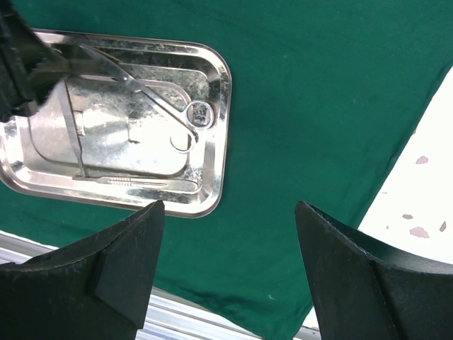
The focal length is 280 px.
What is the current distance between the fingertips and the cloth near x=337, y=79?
0.161 m
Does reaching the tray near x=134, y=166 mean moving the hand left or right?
Left
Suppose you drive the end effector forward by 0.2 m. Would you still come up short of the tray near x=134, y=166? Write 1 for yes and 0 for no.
0
